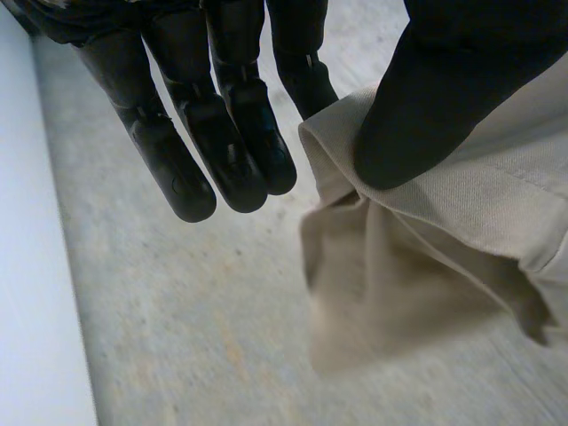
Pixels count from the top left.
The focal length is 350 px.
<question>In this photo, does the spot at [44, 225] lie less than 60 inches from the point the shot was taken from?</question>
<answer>Yes</answer>
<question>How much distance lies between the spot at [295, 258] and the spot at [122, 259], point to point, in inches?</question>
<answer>12.3 inches</answer>
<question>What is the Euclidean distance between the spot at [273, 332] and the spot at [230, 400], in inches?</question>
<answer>4.4 inches</answer>
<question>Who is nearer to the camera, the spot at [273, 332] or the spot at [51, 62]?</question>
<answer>The spot at [273, 332]</answer>
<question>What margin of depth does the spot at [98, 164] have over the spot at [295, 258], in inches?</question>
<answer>6.0 inches</answer>
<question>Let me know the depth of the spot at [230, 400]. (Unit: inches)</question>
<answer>19.5 inches</answer>
